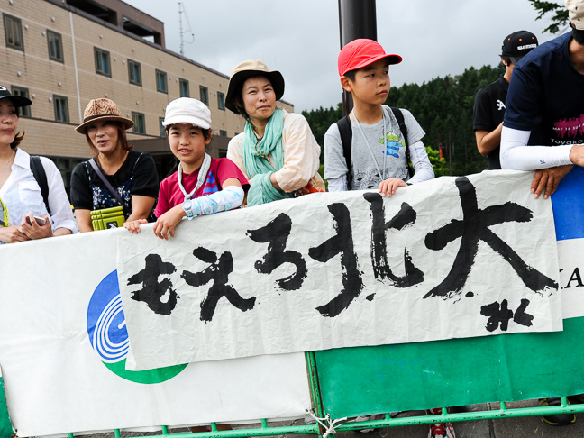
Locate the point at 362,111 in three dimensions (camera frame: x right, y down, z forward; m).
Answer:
(0.44, -0.67, 3.11)

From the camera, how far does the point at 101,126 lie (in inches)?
136

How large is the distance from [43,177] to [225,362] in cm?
175

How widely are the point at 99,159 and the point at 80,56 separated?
28.8m

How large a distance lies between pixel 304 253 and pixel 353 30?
90.6 inches

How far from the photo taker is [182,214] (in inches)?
104

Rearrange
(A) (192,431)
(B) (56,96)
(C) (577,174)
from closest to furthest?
(C) (577,174)
(A) (192,431)
(B) (56,96)

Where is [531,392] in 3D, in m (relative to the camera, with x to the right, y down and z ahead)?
(1.17, 0.85, 2.42)

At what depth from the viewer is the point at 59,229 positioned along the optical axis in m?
3.26

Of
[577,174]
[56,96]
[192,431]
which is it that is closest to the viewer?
[577,174]

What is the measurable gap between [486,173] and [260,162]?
1502 millimetres

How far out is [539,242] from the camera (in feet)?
7.76

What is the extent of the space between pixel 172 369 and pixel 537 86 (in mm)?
2351

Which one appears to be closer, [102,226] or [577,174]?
[577,174]

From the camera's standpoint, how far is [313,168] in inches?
128

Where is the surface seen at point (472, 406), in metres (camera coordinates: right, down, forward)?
(1.17, 1.21, 3.21)

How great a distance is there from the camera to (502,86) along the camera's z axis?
3687 millimetres

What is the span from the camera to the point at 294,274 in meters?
2.55

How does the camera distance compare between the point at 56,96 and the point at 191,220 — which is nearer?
the point at 191,220

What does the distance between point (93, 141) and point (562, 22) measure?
17174mm

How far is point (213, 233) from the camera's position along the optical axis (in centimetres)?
265

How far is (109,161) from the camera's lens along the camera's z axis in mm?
3460

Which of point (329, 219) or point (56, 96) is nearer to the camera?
point (329, 219)
